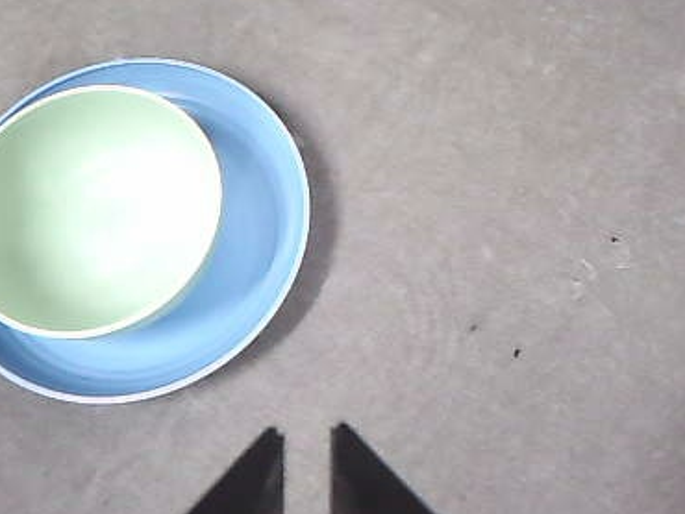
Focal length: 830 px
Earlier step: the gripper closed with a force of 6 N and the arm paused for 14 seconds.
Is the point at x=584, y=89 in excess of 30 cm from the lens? yep
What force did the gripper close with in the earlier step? It closed with a force of 6 N.
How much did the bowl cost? Can't tell from the photo.
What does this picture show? A pale green bowl sits inside a wide blue dish on a plain greyish surface, with the dark tips of a gripper at the bottom edge.
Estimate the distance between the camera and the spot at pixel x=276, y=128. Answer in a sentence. The spot at pixel x=276, y=128 appears at a camera distance of 46.0 cm.
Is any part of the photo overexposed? Yes, the middle of the inside of the green bowl is washed out to white.
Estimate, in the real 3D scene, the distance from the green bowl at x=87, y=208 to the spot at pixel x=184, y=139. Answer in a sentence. The vector from the green bowl at x=87, y=208 to the spot at pixel x=184, y=139 has a length of 7.1 cm.
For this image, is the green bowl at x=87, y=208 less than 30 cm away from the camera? nope
